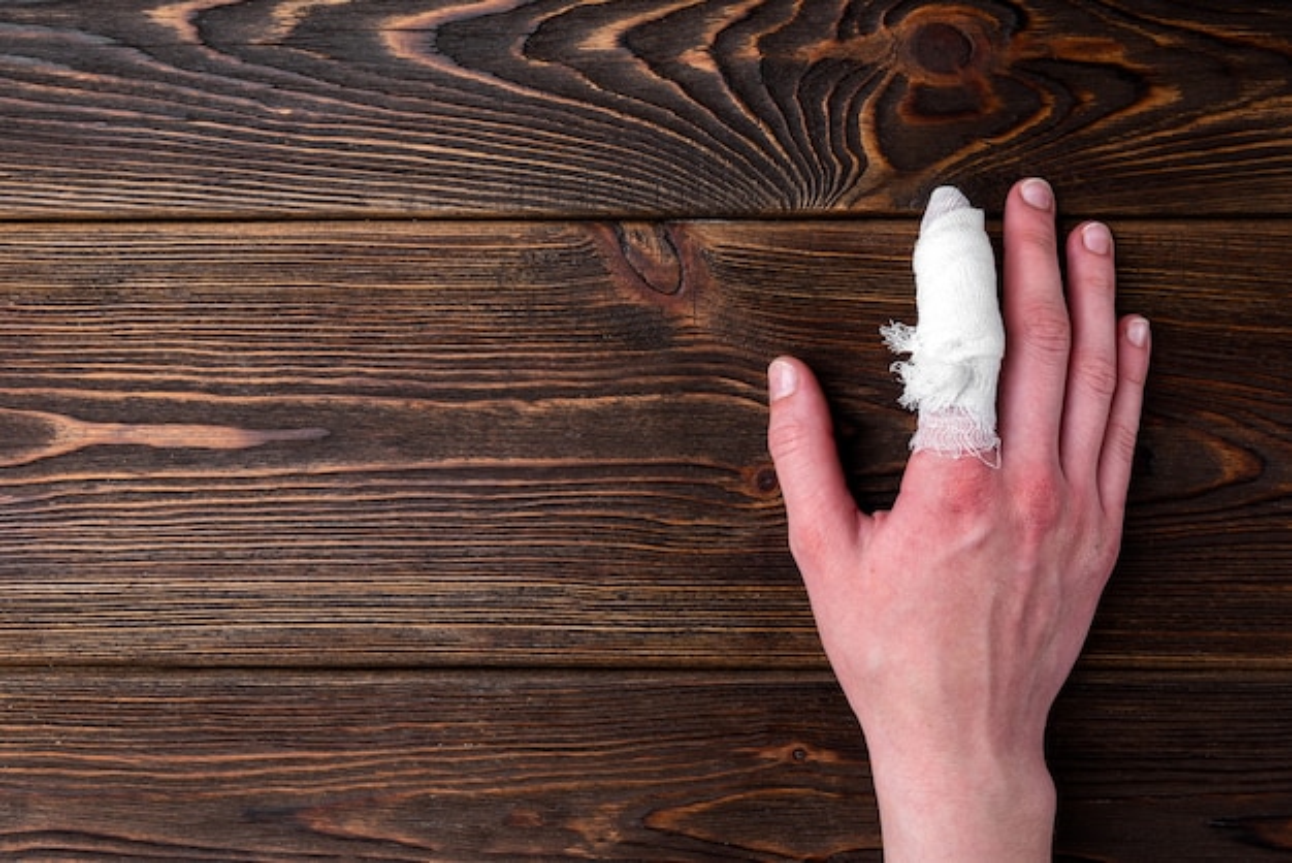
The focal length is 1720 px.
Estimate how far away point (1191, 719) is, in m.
0.536
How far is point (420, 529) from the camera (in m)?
0.535
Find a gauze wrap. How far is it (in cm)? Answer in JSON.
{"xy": [952, 333], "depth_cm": 50.3}
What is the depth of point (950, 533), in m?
0.516
